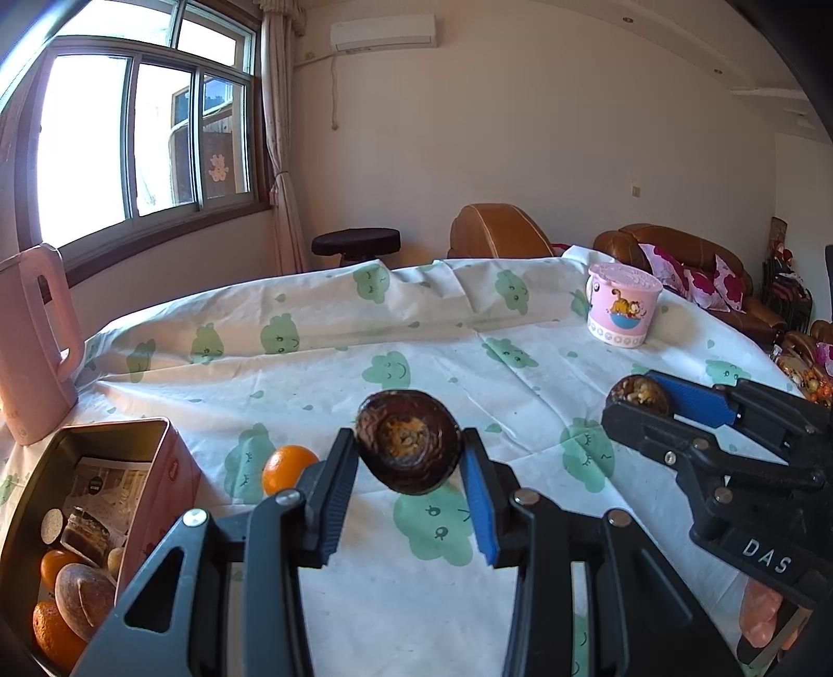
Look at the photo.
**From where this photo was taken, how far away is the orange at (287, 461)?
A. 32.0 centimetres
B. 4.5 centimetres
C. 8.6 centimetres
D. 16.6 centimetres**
D

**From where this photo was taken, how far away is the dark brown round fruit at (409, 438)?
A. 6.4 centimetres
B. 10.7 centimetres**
B

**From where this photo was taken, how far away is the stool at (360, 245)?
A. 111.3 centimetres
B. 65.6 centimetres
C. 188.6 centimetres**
C

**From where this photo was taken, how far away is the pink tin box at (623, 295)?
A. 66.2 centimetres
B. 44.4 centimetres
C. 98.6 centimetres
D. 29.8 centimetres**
D

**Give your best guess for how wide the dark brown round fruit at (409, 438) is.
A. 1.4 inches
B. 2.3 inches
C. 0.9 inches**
A

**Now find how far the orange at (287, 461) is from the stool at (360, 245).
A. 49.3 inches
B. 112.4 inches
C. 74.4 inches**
C

